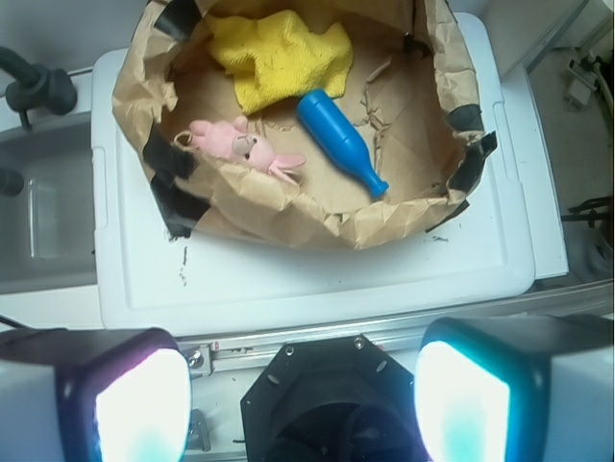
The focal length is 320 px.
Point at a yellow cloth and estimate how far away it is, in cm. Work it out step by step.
Pixel: (276, 60)
Endpoints: (221, 65), (352, 56)
Apparent size = sqrt((352 - 221)**2 + (65 - 56)**2) = 131 px
Actual size ~ 12.1 cm
Distance from the camera = focal length * actual size / apparent size = 320 * 12.1 / 131 = 29.6 cm
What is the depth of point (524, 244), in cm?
31.1
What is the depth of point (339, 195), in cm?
29.8
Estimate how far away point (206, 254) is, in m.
0.312
